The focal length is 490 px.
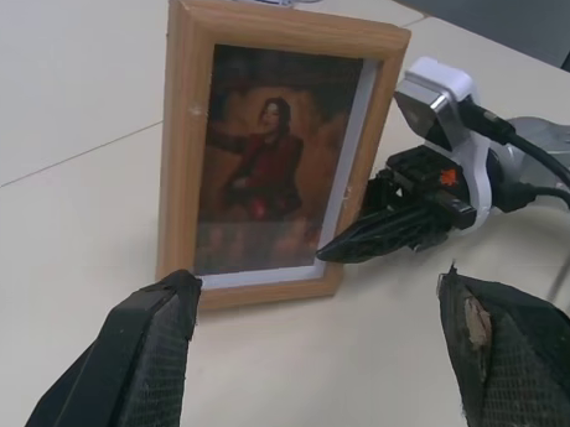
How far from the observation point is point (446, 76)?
0.269m

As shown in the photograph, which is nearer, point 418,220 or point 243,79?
point 243,79

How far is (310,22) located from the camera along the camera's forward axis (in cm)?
21.2

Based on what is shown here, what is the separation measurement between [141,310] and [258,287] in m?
0.194

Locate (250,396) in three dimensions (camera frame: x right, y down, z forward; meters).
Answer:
(-0.017, 0.092, 0.238)

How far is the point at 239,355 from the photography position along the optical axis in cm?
25.5

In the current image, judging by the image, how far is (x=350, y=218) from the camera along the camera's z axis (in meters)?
0.272

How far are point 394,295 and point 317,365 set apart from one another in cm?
7.5

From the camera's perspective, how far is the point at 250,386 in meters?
0.242

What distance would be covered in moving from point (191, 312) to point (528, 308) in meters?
0.062

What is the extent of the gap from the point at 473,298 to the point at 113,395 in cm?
6.1

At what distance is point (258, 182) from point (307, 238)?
1.94 inches

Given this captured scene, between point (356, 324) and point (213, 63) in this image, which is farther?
point (356, 324)

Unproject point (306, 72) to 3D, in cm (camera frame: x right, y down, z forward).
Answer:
(1.0, -6.3, 22.2)

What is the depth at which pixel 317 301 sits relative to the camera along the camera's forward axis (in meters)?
0.292

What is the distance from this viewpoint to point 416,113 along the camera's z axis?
11.05 inches

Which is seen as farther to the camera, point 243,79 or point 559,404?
point 243,79

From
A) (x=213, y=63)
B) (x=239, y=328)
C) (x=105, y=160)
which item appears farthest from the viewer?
(x=105, y=160)

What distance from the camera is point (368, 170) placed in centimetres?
26.1

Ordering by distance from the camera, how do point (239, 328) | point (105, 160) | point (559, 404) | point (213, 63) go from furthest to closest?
point (105, 160)
point (239, 328)
point (213, 63)
point (559, 404)

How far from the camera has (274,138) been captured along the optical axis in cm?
23.4

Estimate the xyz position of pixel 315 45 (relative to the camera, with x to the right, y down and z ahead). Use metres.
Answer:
(0.013, -0.072, 0.215)

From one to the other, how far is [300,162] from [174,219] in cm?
6.8
